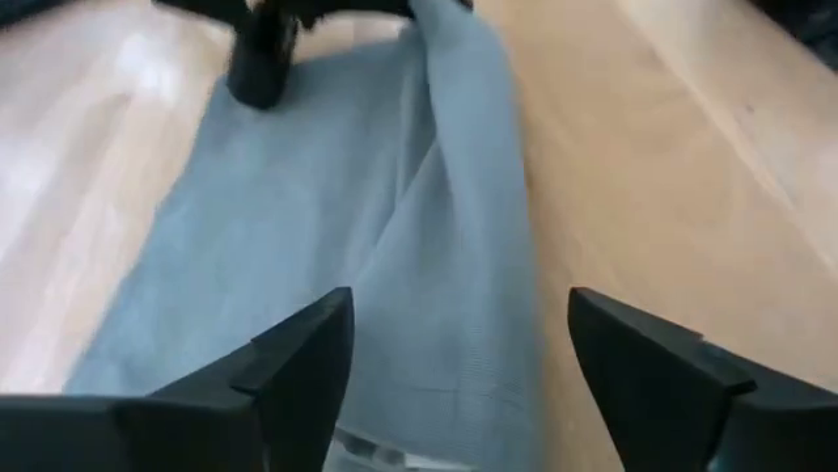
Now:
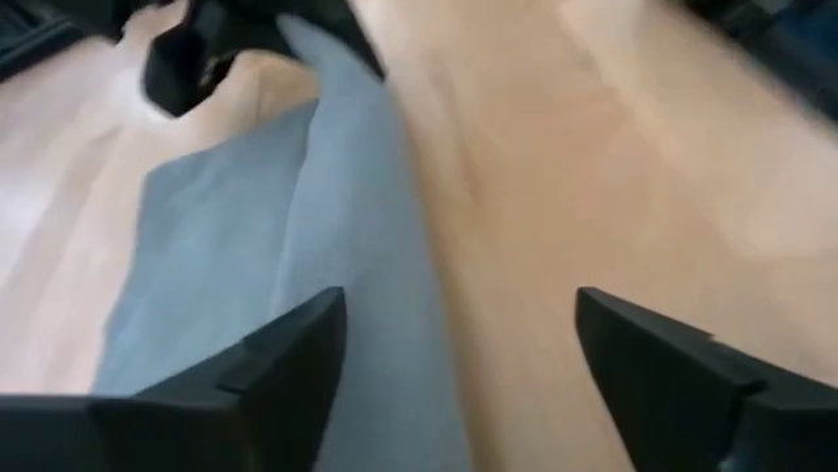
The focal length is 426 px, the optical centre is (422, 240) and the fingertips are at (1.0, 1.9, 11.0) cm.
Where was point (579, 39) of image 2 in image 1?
[643, 34]
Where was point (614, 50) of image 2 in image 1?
[682, 48]
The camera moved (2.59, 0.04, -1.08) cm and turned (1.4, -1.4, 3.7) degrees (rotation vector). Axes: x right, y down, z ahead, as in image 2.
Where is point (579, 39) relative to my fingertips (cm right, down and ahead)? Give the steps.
Match in image 1: (643, 34)
Lens distortion: small
Without the rotation = (643, 34) rotated by (-1.4, 1.4, -3.7) degrees = (640, 30)
Shift in x = 640 − 579 = 61 px
Pixels from centre = 640 − 422 = 218 px
Depth = (focal length × move right − pixels from centre × move ahead) ÷ shift = (426 × 2.59 − 218 × (-1.08)) ÷ 61 = (1103.34 − (-235.44)) ÷ 61 = 1338.78 ÷ 61 = 21.9 cm
Right of the camera ≈ 8.2 cm
Down from the camera ≈ -10.5 cm
Offset = (right, down, depth) − fingertips = (8.2, -10.5, 21.9) − (1.0, 1.9, 11.0) = (7.2, -12.4, 10.9) cm
Between the fingers? no
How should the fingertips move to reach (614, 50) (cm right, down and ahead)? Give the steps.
Match in image 1: (682, 48)
Lens distortion: small
Without the rotation = (682, 48) rotated by (-1.4, 1.4, -3.7) degrees = (681, 41)
Shift in x = 681 − 614 = 67 px
Pixels from centre = 681 − 422 = 259 px
Depth = (focal length × move right − pixels from centre × move ahead) ÷ shift = (426 × 2.59 − 259 × (-1.08)) ÷ 67 = (1103.34 − (-279.72)) ÷ 67 = 1383.06 ÷ 67 = 20.6 cm
Right of the camera ≈ 9.4 cm
Down from the camera ≈ -9.3 cm
Offset = (right, down, depth) − fingertips = (9.4, -9.3, 20.6) − (1.0, 1.9, 11.0) = (8.4, -11.2, 9.6) cm
Between the fingers? no
